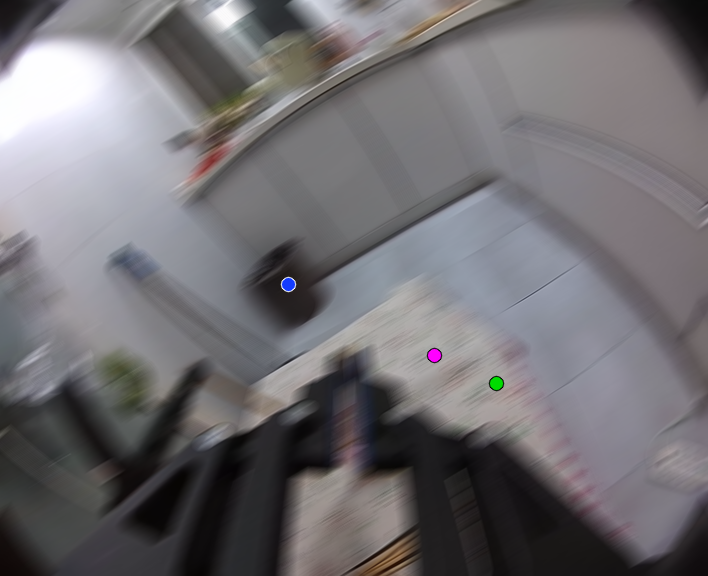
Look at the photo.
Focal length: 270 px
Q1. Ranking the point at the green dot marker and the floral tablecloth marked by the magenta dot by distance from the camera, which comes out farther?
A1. floral tablecloth marked by the magenta dot

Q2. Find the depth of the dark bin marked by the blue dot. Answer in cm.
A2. 111.3

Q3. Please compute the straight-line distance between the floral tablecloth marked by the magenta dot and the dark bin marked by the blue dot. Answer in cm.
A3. 78.6

